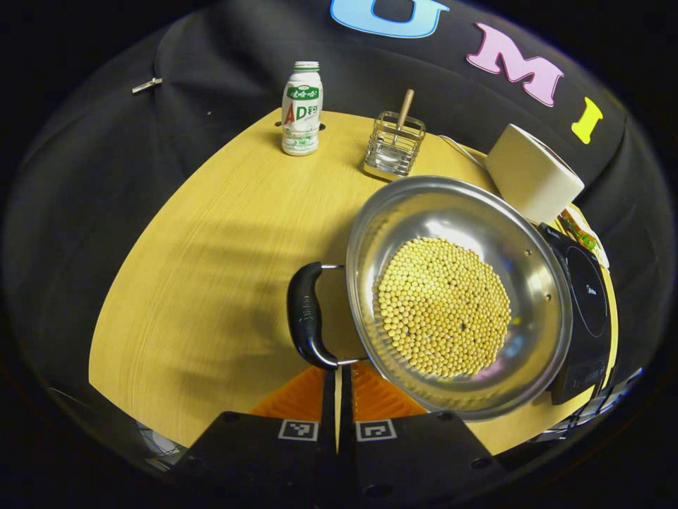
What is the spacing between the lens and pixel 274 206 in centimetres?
27.8

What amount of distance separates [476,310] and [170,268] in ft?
1.173

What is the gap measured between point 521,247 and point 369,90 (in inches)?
23.95

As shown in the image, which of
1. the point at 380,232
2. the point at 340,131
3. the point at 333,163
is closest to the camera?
the point at 380,232

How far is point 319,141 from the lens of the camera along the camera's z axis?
0.398 m

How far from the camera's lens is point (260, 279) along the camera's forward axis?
0.218 m

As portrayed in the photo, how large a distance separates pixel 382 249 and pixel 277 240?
11.8 cm

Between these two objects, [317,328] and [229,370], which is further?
[229,370]

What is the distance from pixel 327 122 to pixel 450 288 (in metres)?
0.495

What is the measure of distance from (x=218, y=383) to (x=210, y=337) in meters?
0.051

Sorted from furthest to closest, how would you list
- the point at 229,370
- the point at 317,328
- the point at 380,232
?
the point at 380,232
the point at 229,370
the point at 317,328

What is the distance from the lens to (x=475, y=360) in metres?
0.185

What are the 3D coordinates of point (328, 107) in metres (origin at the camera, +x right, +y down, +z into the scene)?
(-0.032, -0.503, 0.548)

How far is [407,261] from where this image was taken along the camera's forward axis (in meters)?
0.245

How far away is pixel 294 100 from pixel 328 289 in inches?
12.29

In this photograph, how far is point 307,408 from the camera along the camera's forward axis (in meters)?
0.078

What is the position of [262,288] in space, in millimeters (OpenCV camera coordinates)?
(-76, 38, 213)

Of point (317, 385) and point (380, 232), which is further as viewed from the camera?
point (380, 232)

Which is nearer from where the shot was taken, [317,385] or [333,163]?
[317,385]

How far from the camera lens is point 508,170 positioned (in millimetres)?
350

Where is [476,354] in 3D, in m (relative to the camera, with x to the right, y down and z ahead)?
(0.149, 0.122, 0.189)

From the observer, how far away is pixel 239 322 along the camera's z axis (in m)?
0.188

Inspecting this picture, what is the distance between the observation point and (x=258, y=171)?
31.8 cm
